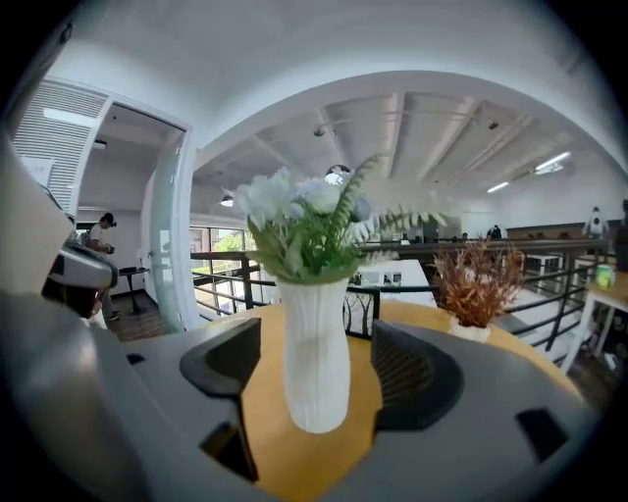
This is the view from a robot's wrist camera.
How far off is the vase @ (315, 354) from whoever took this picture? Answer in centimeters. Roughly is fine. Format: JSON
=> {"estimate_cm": 13}
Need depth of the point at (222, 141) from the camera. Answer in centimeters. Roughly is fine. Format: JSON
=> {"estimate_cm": 113}
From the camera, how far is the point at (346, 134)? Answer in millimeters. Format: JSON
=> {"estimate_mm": 2902}
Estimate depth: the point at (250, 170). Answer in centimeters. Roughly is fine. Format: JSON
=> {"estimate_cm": 365}
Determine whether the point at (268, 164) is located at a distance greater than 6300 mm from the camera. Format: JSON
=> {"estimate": false}
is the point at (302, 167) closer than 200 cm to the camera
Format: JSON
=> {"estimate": false}
